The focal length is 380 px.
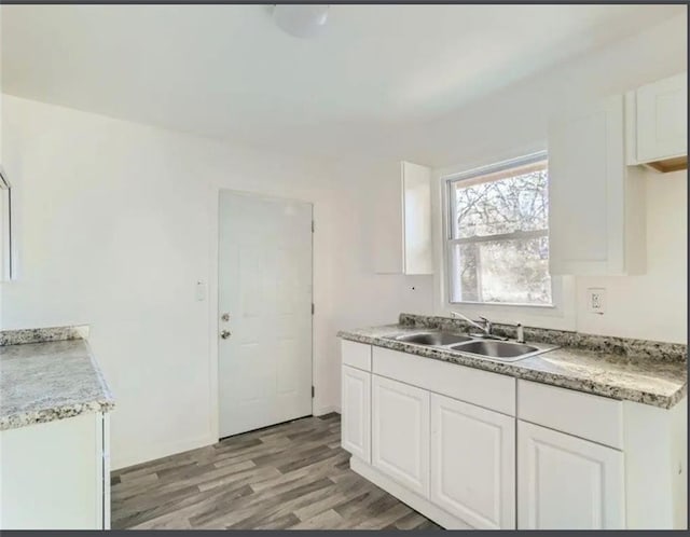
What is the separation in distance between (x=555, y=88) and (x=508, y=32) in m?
0.59

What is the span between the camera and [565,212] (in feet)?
6.05

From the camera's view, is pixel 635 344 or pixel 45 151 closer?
pixel 635 344

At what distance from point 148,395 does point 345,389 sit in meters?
1.41

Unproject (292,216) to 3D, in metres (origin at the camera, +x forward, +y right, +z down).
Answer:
(3.45, -0.47, -0.47)

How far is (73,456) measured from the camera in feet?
3.90

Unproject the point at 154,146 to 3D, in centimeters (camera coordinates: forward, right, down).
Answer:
(276, -137, -88)

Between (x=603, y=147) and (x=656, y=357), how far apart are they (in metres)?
0.99

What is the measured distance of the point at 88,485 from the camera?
3.96 feet

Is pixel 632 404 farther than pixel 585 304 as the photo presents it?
No

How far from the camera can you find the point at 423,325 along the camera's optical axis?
2854 millimetres

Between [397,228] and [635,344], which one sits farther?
[397,228]

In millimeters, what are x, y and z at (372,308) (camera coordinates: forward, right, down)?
(3332, 239, 352)

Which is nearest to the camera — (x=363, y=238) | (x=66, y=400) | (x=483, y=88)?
(x=66, y=400)

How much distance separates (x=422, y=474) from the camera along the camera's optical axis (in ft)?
6.66

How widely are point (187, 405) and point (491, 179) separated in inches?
108

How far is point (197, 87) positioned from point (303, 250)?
5.40ft

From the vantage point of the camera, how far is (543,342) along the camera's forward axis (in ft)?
7.08

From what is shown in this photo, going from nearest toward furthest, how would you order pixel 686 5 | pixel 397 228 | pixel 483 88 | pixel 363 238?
pixel 686 5 < pixel 483 88 < pixel 397 228 < pixel 363 238

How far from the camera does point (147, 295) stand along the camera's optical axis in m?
2.72

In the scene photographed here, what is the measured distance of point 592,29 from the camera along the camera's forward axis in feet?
5.71

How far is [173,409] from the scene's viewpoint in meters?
2.81

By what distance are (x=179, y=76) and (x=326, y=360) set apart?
258 cm
